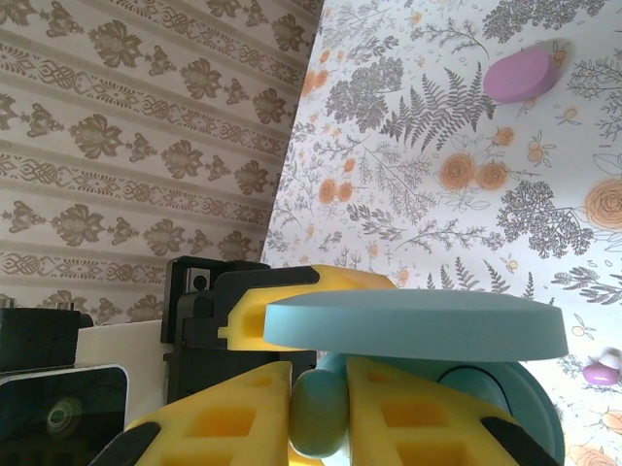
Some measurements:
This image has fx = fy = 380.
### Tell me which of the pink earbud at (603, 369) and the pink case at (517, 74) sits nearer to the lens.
pink earbud

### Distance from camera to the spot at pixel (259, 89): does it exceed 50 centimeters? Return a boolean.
true

